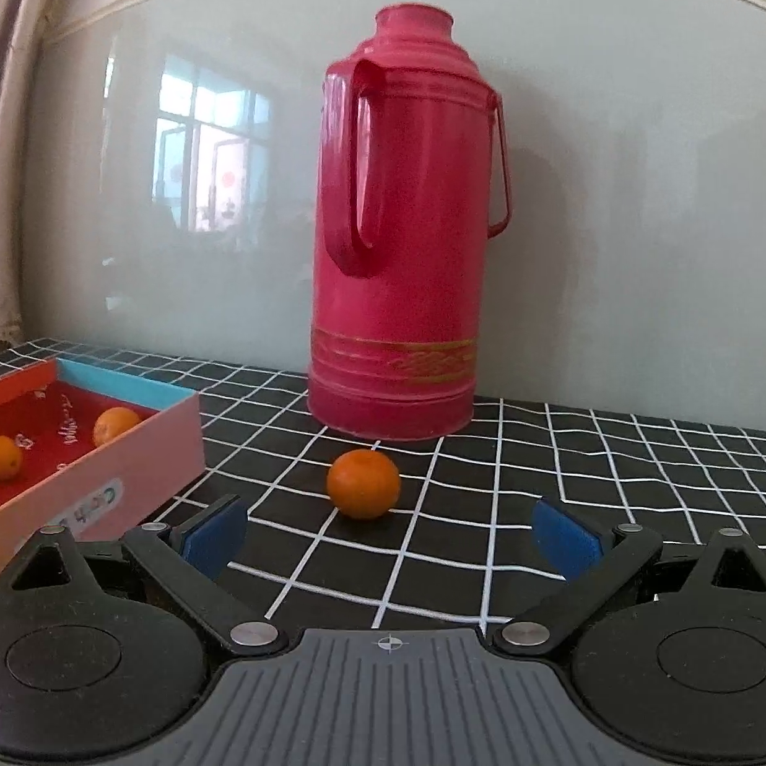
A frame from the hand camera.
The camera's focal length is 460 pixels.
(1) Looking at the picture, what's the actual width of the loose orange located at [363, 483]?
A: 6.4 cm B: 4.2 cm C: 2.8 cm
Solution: B
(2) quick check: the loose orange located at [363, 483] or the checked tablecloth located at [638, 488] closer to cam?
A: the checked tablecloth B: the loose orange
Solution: B
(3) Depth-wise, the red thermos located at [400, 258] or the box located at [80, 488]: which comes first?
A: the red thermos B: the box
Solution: B
